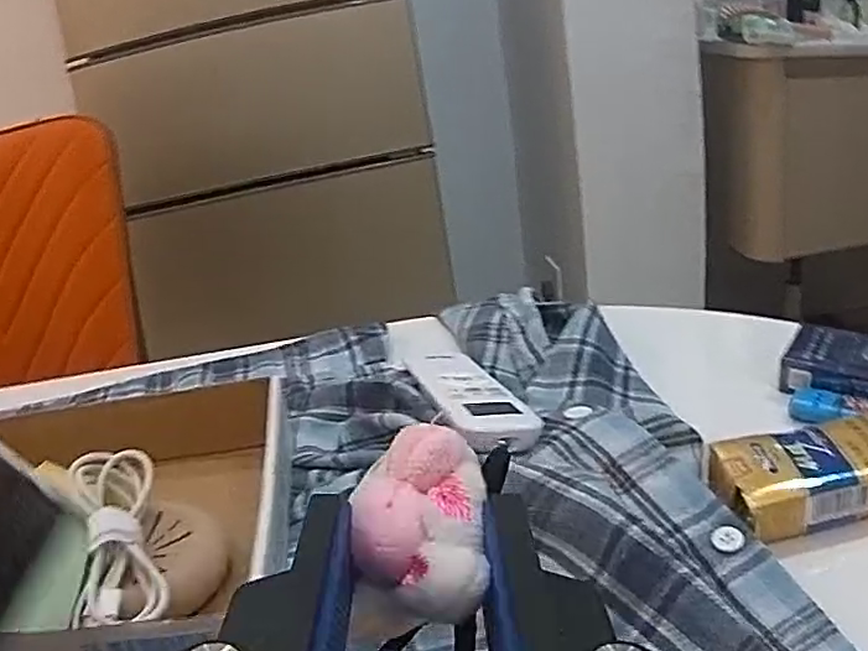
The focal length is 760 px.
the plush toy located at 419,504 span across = 2.0 cm.
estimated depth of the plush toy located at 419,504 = 11.6 cm.
